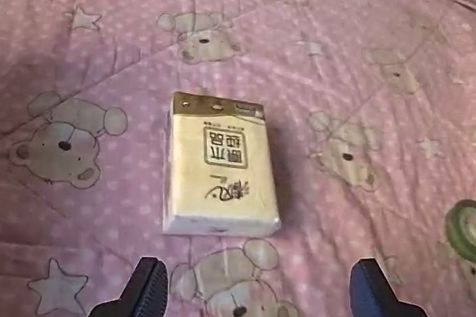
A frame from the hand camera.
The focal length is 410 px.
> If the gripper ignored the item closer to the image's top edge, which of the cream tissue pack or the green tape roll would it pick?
The green tape roll.
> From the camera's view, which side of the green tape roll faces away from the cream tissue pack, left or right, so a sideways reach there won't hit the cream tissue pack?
Right.
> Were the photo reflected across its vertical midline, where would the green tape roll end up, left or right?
Left.
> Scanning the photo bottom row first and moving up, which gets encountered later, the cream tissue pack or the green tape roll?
The cream tissue pack.
